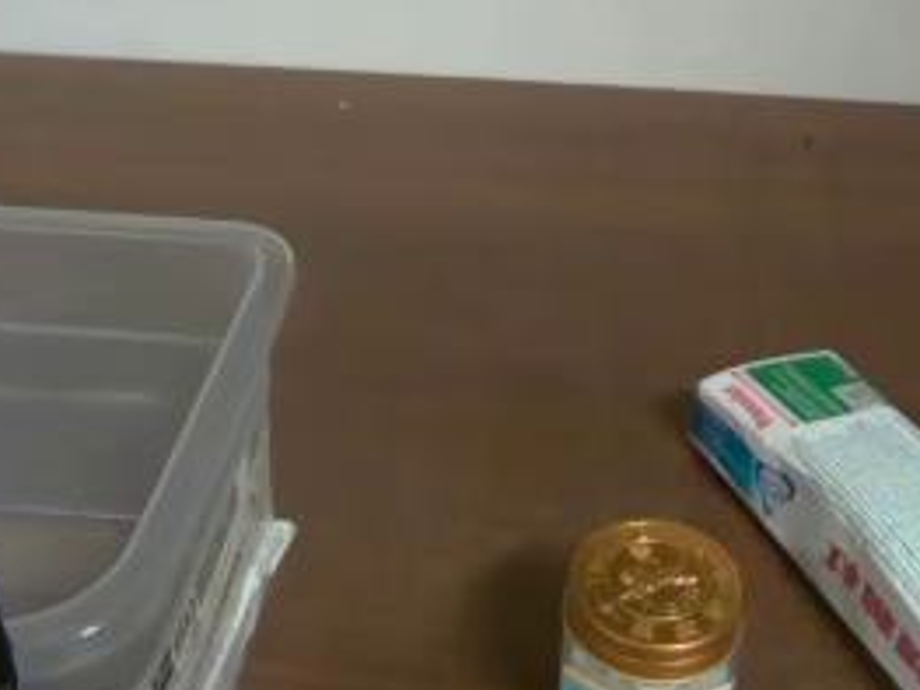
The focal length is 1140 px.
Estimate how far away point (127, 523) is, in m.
0.328
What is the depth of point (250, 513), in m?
0.270
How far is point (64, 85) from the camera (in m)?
0.595
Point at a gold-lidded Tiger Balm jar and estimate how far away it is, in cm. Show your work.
Pixel: (652, 600)
Edge pixels: (565, 650), (733, 659)
Size in the image = sqrt((733 - 565)^2 + (659 - 650)^2) = 168 px
Real size ≈ 3.7 cm
Depth = focal length * real size / size in the image = 1140 * 3.7 / 168 = 25.1 cm
